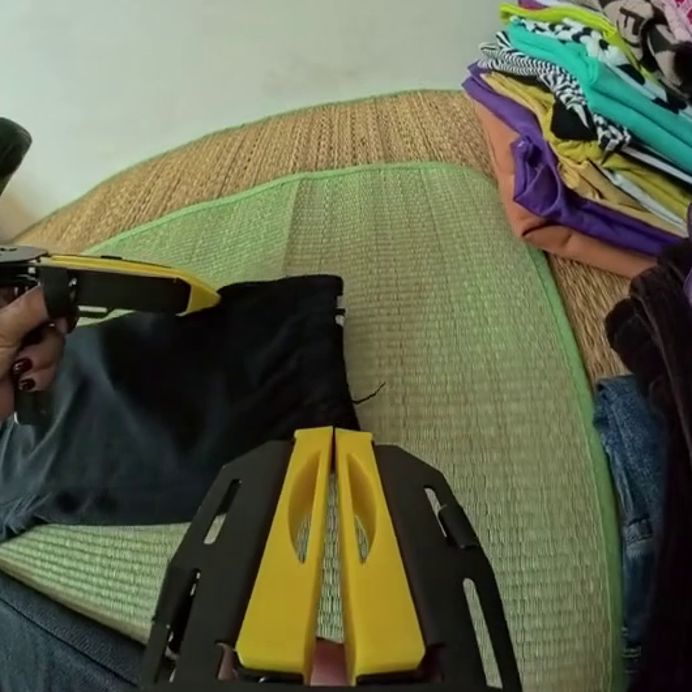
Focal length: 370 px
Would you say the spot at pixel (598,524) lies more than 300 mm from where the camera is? No.
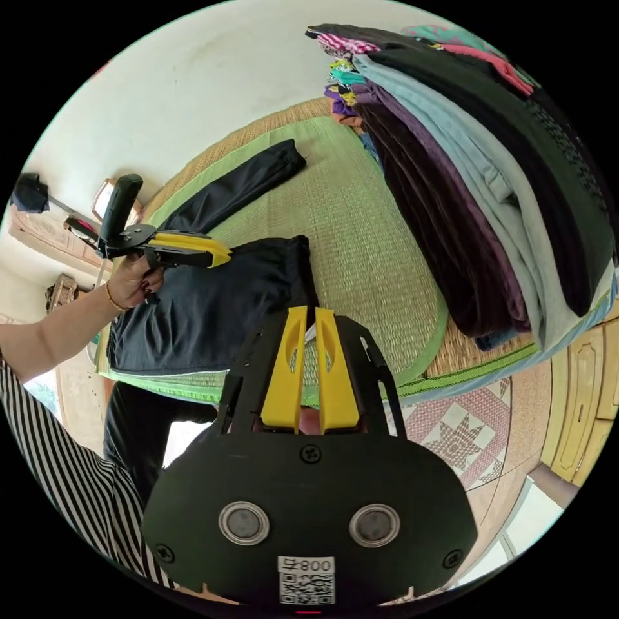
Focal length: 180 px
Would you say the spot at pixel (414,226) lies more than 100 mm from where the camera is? Yes.
